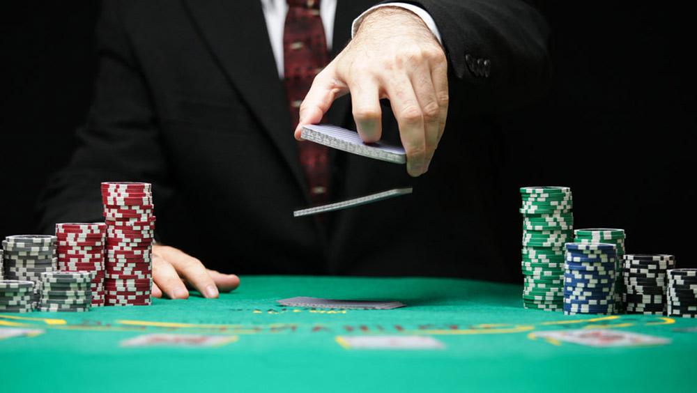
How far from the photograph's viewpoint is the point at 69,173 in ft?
12.5

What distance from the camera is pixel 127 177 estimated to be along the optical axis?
13.0ft

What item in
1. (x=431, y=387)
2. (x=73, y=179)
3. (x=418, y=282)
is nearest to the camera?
(x=431, y=387)

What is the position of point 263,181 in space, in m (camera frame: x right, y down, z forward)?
(-0.39, -0.07, 4.08)

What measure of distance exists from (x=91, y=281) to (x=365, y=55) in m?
0.93

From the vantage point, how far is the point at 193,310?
7.57ft

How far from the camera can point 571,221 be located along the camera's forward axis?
8.27 feet

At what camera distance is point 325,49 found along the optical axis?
13.0ft

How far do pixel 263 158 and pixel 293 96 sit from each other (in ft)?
1.02

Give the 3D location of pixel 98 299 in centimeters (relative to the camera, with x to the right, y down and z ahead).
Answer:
(-68, 28, 244)

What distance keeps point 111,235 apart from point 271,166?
1594 mm

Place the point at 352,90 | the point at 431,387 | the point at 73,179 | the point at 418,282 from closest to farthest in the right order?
1. the point at 431,387
2. the point at 352,90
3. the point at 418,282
4. the point at 73,179

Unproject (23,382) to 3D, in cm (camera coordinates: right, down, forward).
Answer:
(-58, 33, 162)

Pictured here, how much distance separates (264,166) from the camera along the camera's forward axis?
160 inches

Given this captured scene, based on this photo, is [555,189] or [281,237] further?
[281,237]

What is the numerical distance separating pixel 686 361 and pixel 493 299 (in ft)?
3.48

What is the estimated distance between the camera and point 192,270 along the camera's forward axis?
2.88 metres

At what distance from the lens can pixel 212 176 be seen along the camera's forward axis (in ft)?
13.6

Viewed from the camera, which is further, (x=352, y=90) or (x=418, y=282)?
(x=418, y=282)

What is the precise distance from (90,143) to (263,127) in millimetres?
802

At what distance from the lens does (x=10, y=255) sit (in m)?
2.45

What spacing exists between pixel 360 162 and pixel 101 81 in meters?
1.33

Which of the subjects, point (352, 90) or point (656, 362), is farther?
point (352, 90)
